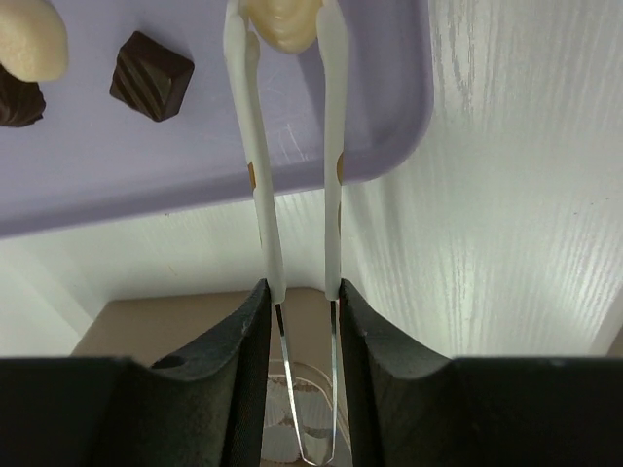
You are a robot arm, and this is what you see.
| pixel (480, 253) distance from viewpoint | 20.4 centimetres |
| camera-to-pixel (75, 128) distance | 18.6 centimetres |
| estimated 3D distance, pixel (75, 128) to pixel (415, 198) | 17.1 centimetres |
